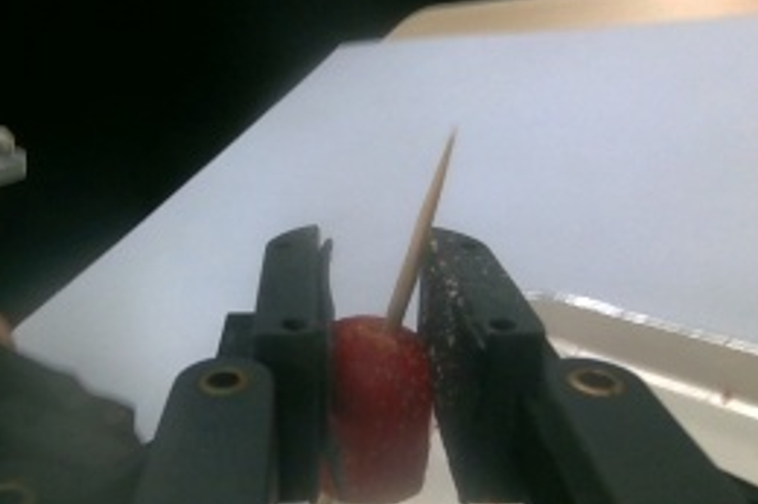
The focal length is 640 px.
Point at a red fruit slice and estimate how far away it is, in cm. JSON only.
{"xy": [377, 453], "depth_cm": 8.8}
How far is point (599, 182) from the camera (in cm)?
29.1
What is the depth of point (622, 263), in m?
0.250
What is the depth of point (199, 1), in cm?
105.1
